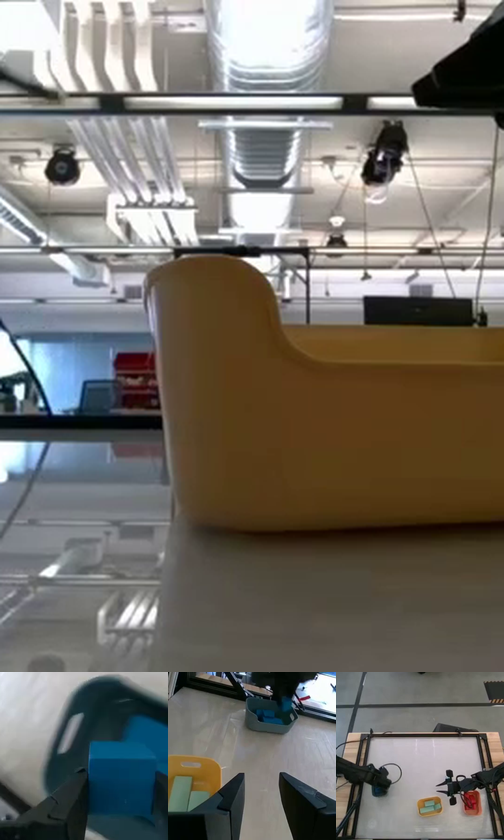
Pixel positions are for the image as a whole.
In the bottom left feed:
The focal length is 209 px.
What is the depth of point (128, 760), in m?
0.088
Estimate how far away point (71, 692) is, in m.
0.192
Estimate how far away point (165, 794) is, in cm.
8.2
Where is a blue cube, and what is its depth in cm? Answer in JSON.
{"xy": [121, 777], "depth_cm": 8.9}
